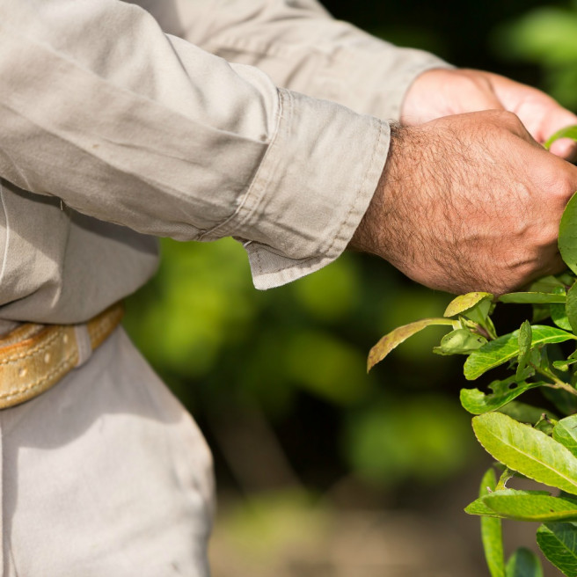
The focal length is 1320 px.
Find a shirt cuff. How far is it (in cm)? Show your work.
Position in the image: (308, 188)
Edges: (255, 285), (350, 111)
Span in pixels = √((350 − 255)² + (285 − 111)²) = 198 px
Physical span ≈ 10.2 cm
Distance = focal length × physical span / span in pixels = 1320 × 10.2 / 198 = 68.0 cm
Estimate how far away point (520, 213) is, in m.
0.670
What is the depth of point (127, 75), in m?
0.638
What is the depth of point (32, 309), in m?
0.723
